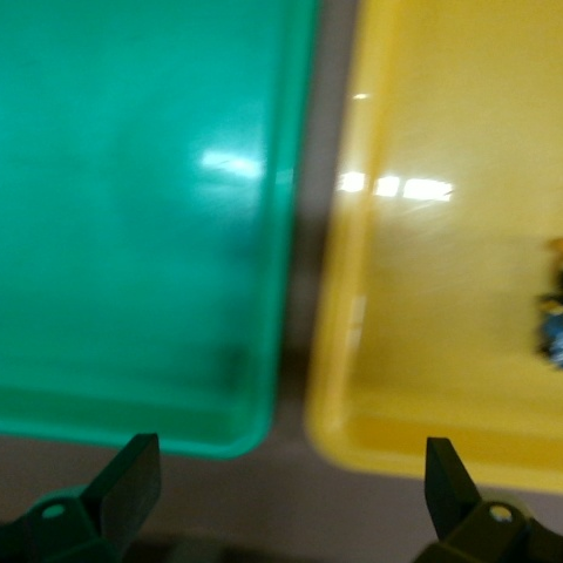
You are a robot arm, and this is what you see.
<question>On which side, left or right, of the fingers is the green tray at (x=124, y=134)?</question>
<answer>Pretty sure it's left.</answer>
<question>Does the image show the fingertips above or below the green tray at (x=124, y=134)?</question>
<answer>The fingertips appear below the green tray at (x=124, y=134) in the image.</answer>
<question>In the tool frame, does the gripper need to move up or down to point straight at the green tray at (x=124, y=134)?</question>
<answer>In the tool frame, the vertical direction toward the green tray at (x=124, y=134) is up.</answer>
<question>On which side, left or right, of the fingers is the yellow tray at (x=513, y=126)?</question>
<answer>Pretty sure it's right.</answer>
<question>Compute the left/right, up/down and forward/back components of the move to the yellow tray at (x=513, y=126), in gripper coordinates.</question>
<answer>The gripper should go 12.4 centimetres right, 14.1 centimetres up and 12.4 centimetres forward.</answer>
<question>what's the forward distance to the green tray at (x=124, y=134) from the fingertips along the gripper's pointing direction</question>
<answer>Still 12.6 centimetres.</answer>
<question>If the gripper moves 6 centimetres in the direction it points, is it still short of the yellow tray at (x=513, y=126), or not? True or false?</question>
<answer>true</answer>
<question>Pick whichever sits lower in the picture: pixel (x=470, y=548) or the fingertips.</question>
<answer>Pixel (x=470, y=548) is lower in the picture.</answer>
